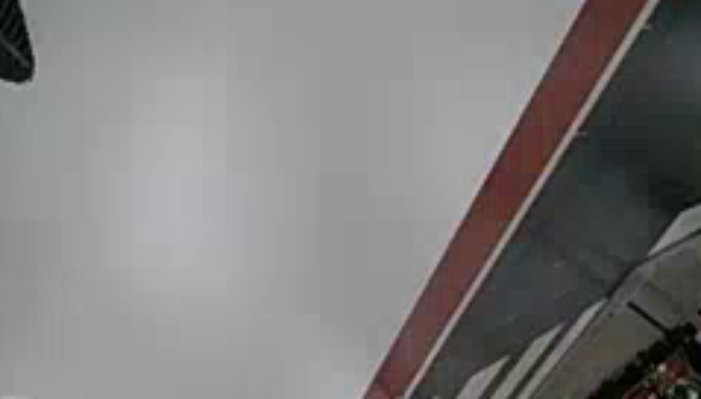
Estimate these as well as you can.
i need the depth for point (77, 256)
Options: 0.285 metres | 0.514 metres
0.285 metres

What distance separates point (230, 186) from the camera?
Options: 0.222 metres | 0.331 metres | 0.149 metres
0.331 metres

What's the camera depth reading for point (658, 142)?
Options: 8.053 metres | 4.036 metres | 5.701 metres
4.036 metres

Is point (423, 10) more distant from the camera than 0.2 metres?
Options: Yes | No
Yes

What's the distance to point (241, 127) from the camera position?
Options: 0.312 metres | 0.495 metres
0.312 metres

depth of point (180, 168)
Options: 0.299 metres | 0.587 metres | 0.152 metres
0.299 metres

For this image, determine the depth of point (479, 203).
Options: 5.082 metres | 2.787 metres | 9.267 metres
2.787 metres

